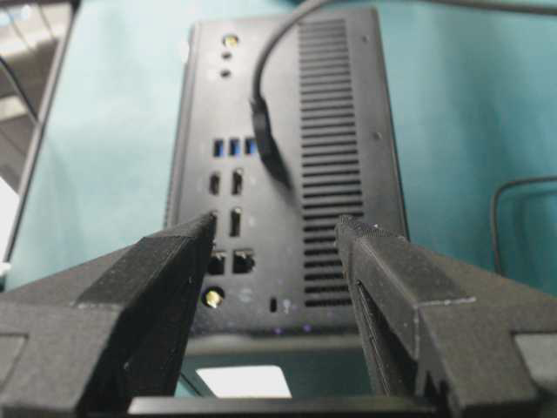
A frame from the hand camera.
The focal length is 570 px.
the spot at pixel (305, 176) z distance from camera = 288 mm
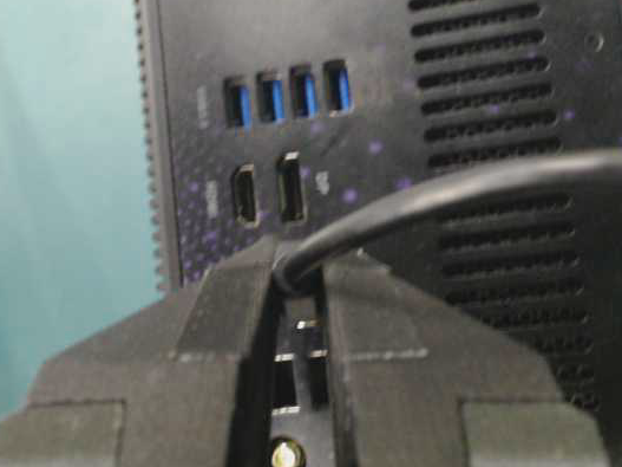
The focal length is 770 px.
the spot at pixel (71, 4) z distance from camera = 409 mm
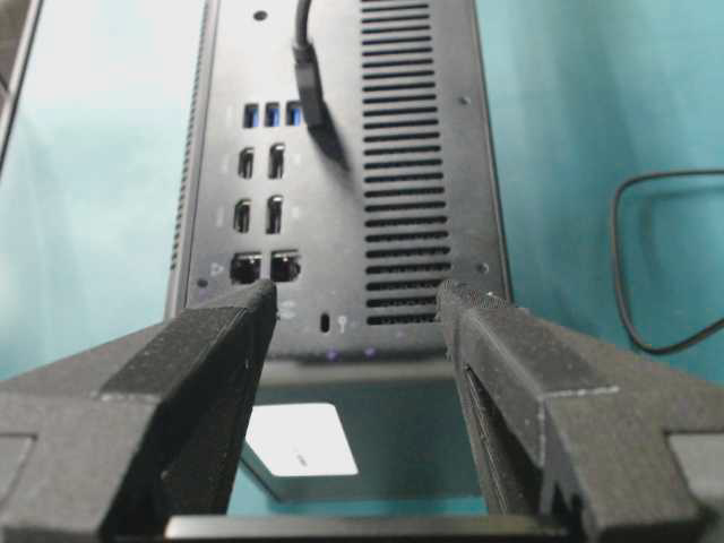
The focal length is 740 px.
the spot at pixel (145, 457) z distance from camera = 74 mm
